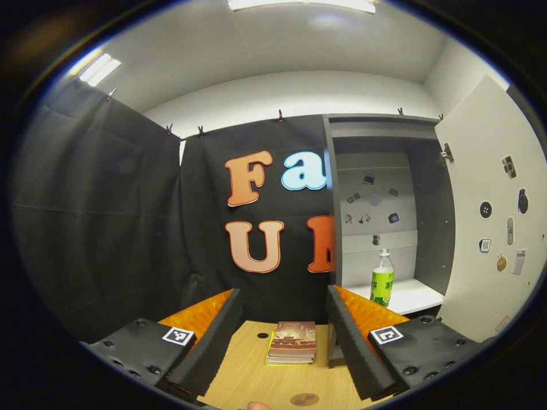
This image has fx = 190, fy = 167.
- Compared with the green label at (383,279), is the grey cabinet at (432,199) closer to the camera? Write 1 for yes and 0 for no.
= 0
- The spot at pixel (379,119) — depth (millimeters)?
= 412
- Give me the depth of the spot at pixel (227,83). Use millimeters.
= 1581
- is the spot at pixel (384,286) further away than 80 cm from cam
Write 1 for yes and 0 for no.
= 0
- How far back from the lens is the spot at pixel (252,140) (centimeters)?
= 103.9
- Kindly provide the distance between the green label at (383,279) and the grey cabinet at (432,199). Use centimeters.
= 38.9
